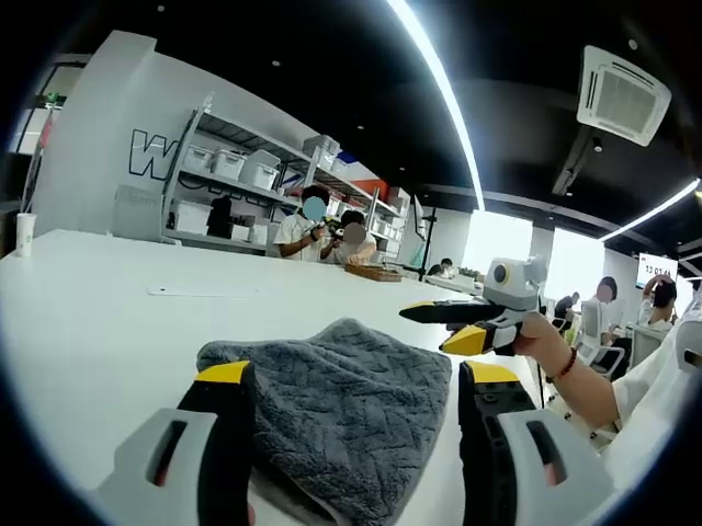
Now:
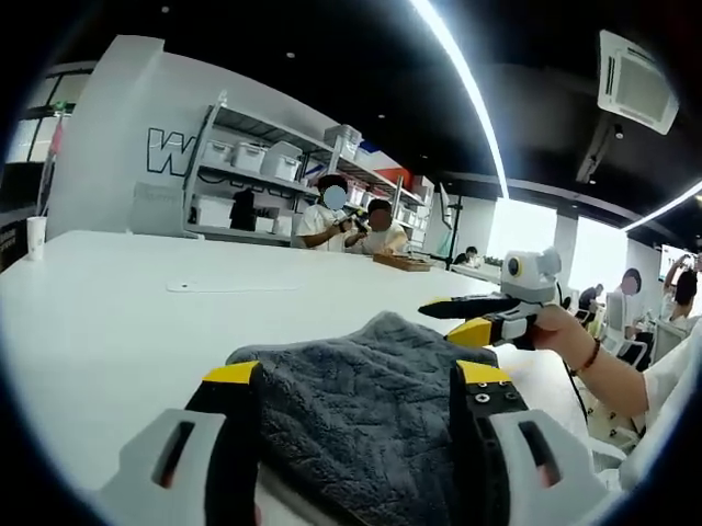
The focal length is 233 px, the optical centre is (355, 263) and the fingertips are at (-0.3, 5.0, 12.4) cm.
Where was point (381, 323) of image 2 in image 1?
[339, 328]
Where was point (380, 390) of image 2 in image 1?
[329, 384]
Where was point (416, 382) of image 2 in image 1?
[362, 379]
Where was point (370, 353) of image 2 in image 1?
[323, 352]
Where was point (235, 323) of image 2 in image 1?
[209, 325]
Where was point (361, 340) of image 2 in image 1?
[318, 342]
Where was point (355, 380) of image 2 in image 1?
[309, 375]
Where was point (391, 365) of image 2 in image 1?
[342, 364]
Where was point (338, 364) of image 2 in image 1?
[294, 360]
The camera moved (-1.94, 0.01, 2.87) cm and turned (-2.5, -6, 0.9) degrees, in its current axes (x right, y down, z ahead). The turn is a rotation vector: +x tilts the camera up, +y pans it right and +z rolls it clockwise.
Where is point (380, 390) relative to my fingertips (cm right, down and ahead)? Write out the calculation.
Match in image 1: (329, 384)
Lens distortion: too large to triangulate
Depth ≈ 14.9 cm
Right of the camera ≈ 1.8 cm
Down from the camera ≈ 9.2 cm
Offset = (right, down, depth) - fingertips = (1.8, 9.2, 14.9) - (-0.3, 5.0, 12.4) = (2.1, 4.2, 2.5) cm
Between the fingers? no
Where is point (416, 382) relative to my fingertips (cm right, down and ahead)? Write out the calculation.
Match in image 1: (362, 379)
Lens distortion: too large to triangulate
Depth ≈ 15.9 cm
Right of the camera ≈ 4.7 cm
Down from the camera ≈ 9.3 cm
Offset = (right, down, depth) - fingertips = (4.7, 9.3, 15.9) - (-0.3, 5.0, 12.4) = (5.0, 4.3, 3.5) cm
Between the fingers? no
